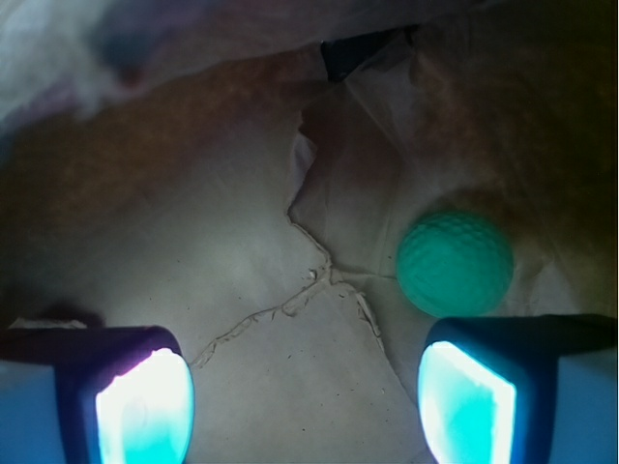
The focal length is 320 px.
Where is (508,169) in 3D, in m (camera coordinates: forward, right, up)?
(0.111, 0.077, 0.024)

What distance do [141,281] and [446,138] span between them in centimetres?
13.8

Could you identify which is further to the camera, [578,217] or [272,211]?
[272,211]

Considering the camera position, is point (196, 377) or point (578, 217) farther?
point (196, 377)

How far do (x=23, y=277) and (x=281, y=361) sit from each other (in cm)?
11.9

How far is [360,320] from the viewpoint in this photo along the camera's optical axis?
0.135m

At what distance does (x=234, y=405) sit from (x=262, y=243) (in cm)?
7.0

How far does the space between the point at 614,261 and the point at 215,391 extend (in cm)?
15.4

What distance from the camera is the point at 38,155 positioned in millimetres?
99

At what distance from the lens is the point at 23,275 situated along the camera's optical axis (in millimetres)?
131

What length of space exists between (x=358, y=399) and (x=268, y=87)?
13.5 cm

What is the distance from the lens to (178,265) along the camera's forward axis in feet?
0.449

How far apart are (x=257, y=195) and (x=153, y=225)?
0.047m

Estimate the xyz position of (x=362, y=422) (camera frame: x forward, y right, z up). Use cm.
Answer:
(13.2, 2.9, -7.9)

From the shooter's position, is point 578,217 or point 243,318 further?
point 243,318

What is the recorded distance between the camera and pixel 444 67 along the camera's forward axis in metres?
0.107

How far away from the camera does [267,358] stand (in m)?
0.135

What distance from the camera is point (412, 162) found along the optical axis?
131 mm

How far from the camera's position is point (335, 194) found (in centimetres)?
13.2

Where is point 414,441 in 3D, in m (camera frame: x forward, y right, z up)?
(0.130, 0.051, -0.087)

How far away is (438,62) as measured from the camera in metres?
0.107
